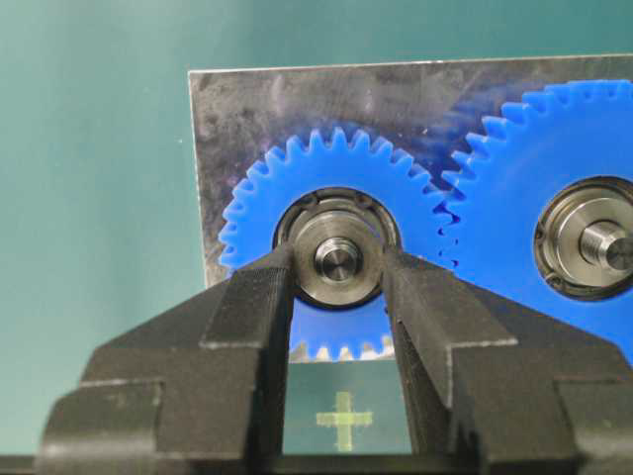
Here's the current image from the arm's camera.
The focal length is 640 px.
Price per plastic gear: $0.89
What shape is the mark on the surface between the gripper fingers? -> It is shaped like a cross, or a plus sign.
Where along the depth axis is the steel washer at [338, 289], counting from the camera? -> ~0.180 m
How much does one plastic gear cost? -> $0.89 per gear
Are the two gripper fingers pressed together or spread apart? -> They are spread apart, with a gap between them.
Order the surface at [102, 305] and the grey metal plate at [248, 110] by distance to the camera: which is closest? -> the grey metal plate at [248, 110]
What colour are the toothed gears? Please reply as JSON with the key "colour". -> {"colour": "blue"}
